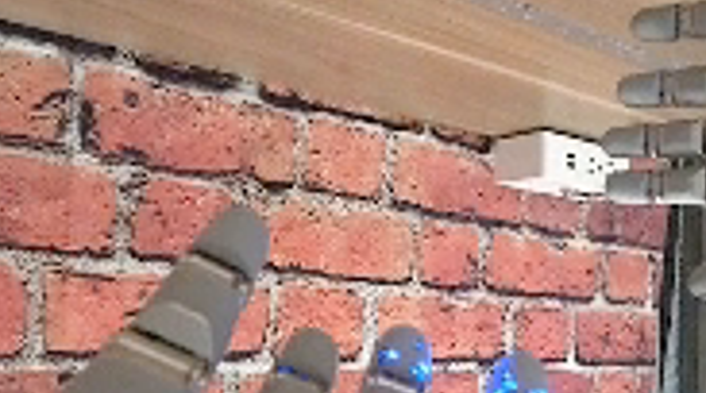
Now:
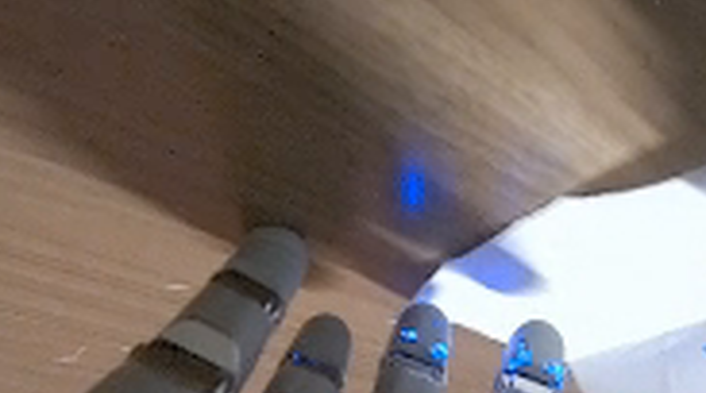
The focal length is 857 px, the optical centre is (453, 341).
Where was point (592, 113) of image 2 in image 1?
out of view
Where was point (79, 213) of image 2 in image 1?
out of view
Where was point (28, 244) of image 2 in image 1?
out of view
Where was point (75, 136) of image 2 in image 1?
out of view
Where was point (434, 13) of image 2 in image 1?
out of view
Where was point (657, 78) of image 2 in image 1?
out of view
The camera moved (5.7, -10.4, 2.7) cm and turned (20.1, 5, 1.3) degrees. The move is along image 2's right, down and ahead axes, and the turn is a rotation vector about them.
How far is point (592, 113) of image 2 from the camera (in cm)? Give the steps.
Same point in image 1: out of view, so can't triangulate
Estimated depth ≈ 14.5 cm
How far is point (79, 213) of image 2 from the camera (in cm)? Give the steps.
Same point in image 1: out of view, so can't triangulate
Estimated depth ≈ 17.4 cm
